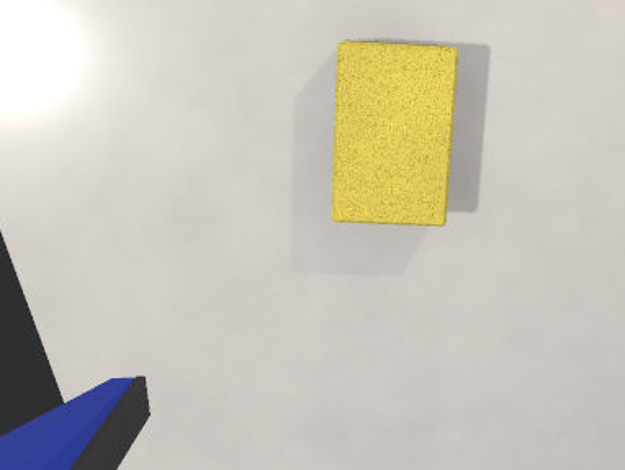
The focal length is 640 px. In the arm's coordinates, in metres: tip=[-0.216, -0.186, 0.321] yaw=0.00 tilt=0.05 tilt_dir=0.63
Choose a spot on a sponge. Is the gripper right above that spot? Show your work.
Sponge: at (393, 133)
Going straight down, the gripper lands at: (383, 137)
Offset right in the picture ≈ 0.006 m
Offset up in the picture ≈ 0.002 m
Picture right, in the arm's axes = (cos(yaw), sin(yaw)) = (cos(0.00), sin(0.00)) = (1.000, 0.000)
Picture up, in the arm's axes = (-sin(yaw), cos(yaw)) = (0.000, 1.000)
Move = offset right · picture right + offset up · picture up = 0.006 · (1.000, 0.000) + 0.002 · (0.000, 1.000) = (0.006, 0.002) m
New position = tip + move = (-0.216, -0.186) + (0.006, 0.002) = (-0.210, -0.184) m
Length of the move = √(0.006² + 0.002²) = 0.006 m
Lined up (within 0.02 m)? 0.006 < 0.02, so yes
